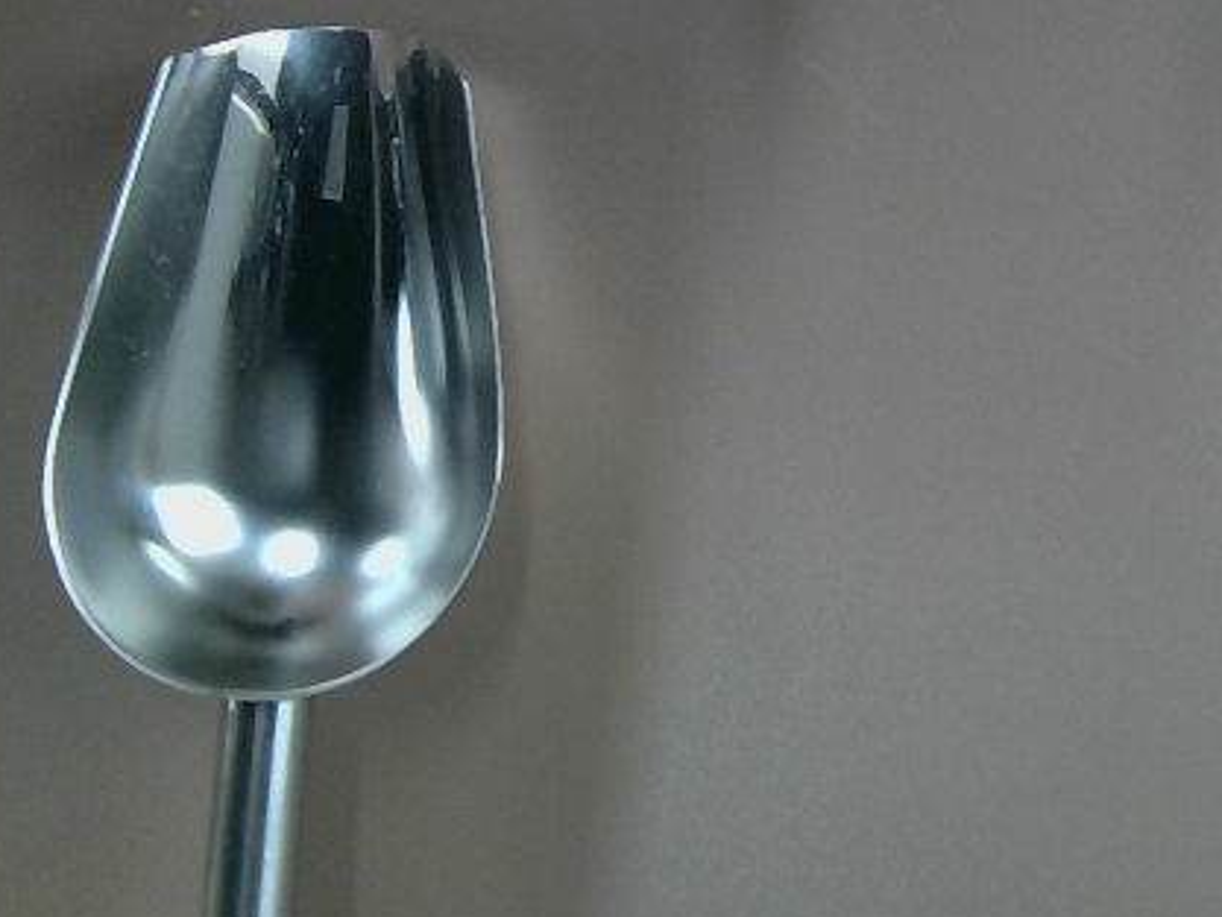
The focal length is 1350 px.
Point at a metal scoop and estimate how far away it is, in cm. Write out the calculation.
Position in the image: (279, 417)
Opposite edges: (50, 444), (476, 554)
Size in the image = √((476 - 50)² + (554 - 444)²) = 440 px
Actual size ≈ 9.2 cm
Depth = focal length · actual size / size in the image = 1350 · 9.2 / 440 = 28.2 cm
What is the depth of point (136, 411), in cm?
28.6
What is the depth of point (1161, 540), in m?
0.31
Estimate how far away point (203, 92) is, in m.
0.30
